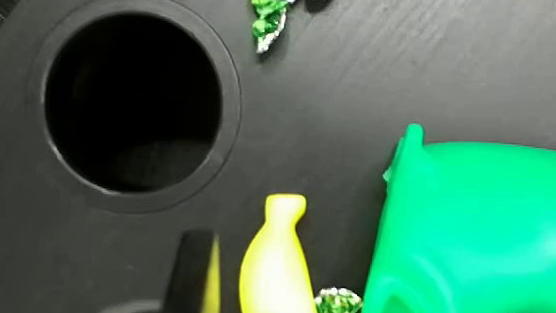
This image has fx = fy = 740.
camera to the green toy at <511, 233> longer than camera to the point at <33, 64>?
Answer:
No.
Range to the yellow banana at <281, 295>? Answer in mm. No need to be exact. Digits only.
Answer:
283
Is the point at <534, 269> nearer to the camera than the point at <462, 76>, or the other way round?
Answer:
point at <534, 269>
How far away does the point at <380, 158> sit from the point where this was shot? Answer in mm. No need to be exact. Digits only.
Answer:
299
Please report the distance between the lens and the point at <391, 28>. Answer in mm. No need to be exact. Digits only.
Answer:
297
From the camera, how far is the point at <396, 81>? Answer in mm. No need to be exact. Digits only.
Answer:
298
